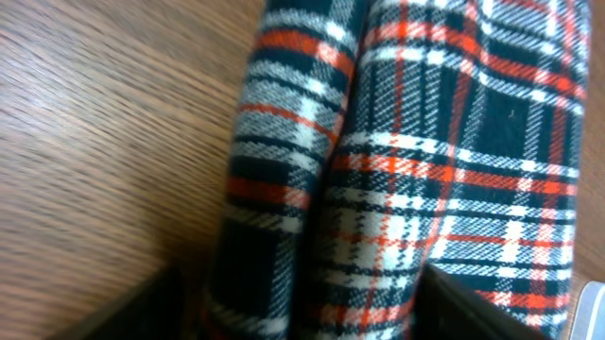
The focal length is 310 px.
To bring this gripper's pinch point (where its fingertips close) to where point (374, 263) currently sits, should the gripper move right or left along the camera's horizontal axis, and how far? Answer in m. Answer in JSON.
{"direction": "right", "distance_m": 0.018}

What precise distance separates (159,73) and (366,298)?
0.320 feet

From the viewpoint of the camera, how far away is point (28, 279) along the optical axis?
0.092m

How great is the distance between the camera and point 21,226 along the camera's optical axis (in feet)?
0.297

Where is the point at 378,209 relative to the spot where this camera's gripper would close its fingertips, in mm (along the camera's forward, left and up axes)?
(-20, -19, 24)

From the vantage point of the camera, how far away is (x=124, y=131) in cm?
10.2

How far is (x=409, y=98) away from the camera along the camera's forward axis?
0.079 meters

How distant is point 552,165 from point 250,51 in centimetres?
12.5

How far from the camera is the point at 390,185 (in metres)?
0.076

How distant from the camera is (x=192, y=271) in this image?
112 millimetres

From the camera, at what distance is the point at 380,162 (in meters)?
0.076

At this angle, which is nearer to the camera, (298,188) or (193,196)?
(298,188)

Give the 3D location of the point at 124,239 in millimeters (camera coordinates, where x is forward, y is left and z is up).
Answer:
(102, 60, -23)

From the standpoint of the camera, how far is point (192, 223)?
0.365ft

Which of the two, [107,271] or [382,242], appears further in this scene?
[107,271]

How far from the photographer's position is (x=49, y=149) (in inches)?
3.66

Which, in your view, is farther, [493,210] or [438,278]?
[493,210]

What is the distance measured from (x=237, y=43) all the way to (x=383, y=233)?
0.089 m

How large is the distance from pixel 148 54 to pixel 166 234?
0.206 ft

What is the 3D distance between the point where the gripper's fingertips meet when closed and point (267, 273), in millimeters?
24

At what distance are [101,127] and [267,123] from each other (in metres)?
0.061

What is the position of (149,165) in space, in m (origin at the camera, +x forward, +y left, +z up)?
(0.105, 0.053, 0.002)

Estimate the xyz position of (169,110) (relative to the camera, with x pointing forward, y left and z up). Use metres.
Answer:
(0.108, 0.047, 0.021)

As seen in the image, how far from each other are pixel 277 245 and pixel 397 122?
4.3 centimetres

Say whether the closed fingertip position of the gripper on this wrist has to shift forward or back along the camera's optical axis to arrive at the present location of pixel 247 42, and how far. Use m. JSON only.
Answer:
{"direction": "forward", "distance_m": 0.023}
